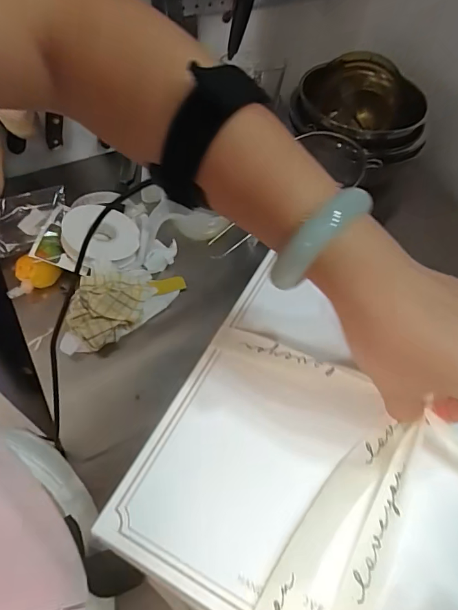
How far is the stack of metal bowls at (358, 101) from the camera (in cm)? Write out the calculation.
Endpoints: (290, 108), (427, 108)
Real size ≈ 27.0 cm
Apparent size = 427 - 290 = 137 px
Focal length ≈ 410 px
Distance from the camera = focal length × real size / apparent size = 410 × 27.0 / 137 = 80.8 cm
